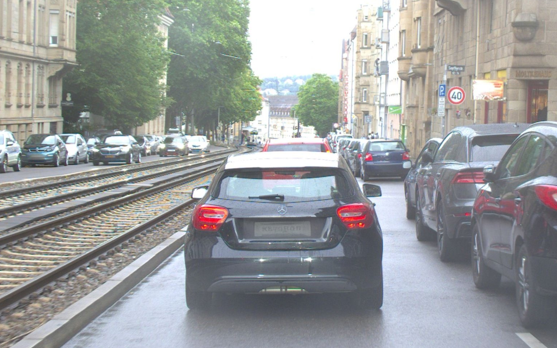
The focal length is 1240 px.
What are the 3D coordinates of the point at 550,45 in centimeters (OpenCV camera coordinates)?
(861, -404, 3937)

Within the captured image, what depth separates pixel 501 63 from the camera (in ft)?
148

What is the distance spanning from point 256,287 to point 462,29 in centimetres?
4978

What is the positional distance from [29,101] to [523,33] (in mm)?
36642

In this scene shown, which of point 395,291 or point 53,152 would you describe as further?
point 53,152

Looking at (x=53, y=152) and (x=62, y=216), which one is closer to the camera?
(x=62, y=216)

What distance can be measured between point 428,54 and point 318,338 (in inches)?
2478

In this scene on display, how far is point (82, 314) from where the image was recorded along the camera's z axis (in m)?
10.1

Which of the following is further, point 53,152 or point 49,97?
point 49,97

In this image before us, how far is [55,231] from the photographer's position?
19.7 m

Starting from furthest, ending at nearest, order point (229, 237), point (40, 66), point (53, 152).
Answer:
point (40, 66), point (53, 152), point (229, 237)

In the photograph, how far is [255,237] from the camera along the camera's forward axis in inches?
410

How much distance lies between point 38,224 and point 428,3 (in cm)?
5381

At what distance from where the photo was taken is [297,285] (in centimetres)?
1035

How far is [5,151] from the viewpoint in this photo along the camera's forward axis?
47.2m

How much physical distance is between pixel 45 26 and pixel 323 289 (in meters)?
64.6

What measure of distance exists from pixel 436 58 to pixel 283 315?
61868 mm

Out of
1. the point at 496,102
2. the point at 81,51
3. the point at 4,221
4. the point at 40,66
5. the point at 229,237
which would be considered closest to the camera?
the point at 229,237

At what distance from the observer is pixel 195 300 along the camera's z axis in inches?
410

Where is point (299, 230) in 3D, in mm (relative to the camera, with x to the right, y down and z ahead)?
(174, 464, 10319)

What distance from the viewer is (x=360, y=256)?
33.9 ft

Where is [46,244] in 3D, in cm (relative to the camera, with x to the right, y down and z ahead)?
(-334, 101, 1786)

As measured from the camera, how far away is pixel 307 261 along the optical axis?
33.7ft
